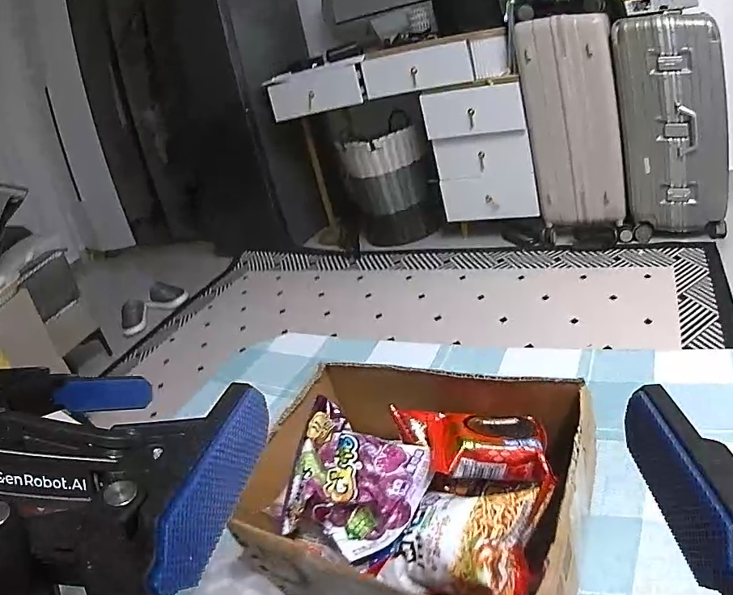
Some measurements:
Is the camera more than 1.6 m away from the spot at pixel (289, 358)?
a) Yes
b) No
b) No
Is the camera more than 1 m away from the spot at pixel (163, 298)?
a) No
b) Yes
b) Yes
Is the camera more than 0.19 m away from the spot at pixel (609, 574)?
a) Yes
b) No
a) Yes
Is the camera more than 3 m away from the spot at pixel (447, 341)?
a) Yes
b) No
b) No
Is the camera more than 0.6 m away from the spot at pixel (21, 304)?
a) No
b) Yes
b) Yes
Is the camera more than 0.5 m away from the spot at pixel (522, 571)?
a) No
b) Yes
a) No
